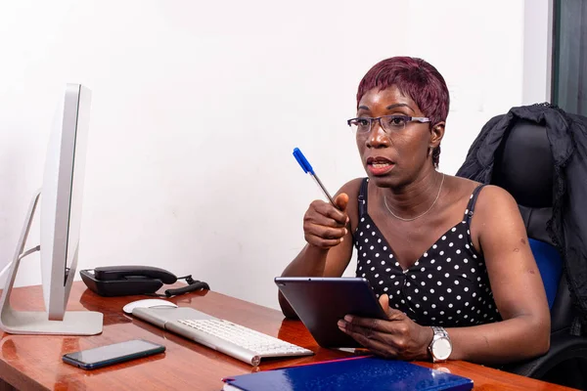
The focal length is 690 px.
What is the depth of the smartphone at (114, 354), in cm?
121.1
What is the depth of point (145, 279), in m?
1.829
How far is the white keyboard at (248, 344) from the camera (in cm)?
129.1
